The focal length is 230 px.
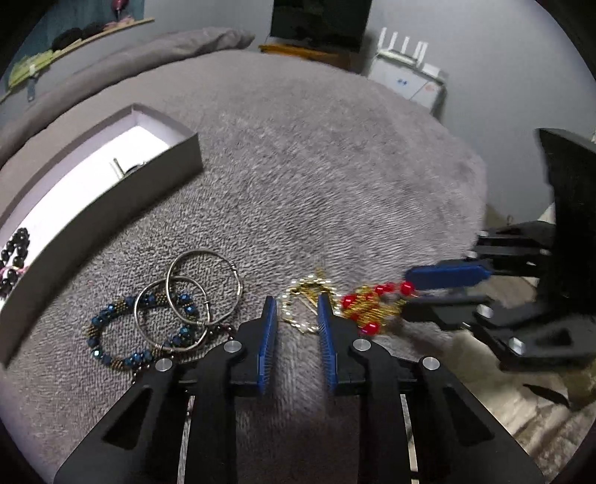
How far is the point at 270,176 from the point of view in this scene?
7.16 inches

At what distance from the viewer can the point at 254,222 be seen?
15.9 cm

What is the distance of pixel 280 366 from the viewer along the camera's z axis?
0.116m

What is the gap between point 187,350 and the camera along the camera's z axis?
105 millimetres

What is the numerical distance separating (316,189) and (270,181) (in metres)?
0.039

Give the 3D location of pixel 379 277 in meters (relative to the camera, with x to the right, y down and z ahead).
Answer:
(0.059, 0.022, 0.159)

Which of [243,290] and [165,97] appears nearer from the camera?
[243,290]

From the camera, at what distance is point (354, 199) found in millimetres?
196

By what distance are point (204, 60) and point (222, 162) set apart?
64.1 cm

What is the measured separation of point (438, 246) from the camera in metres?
0.190

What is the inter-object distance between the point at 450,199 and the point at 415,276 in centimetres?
17.7

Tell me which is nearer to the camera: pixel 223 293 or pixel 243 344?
pixel 243 344

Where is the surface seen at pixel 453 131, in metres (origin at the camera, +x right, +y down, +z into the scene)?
(0.887, -0.653, 0.965)

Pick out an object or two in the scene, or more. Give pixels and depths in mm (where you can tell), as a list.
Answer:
- open box [112,194]: 112 mm
- blue bead bracelet [123,335]
- silver hoops [201,290]
- bed [335,168]: 210 mm

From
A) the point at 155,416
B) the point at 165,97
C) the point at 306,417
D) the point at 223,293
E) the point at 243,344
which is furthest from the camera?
the point at 165,97

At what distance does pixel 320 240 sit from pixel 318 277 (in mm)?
29

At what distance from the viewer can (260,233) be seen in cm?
15.6

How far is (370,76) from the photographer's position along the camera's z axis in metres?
0.904
